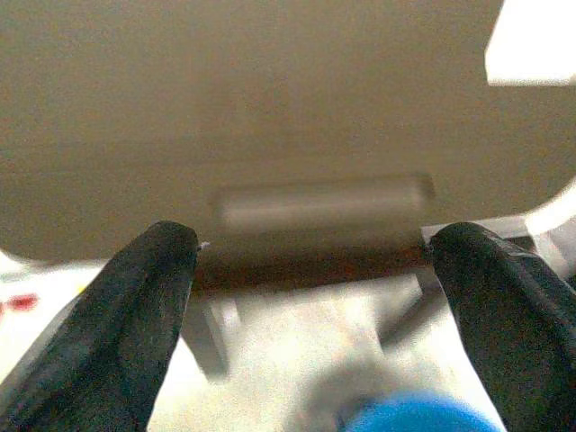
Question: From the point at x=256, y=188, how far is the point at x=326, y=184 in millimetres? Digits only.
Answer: 39

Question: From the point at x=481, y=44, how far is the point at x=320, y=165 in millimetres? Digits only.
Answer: 91

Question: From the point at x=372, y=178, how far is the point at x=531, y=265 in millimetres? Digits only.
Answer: 141

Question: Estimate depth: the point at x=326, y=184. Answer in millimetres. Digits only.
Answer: 205

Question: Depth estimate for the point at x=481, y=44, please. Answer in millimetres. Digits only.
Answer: 160

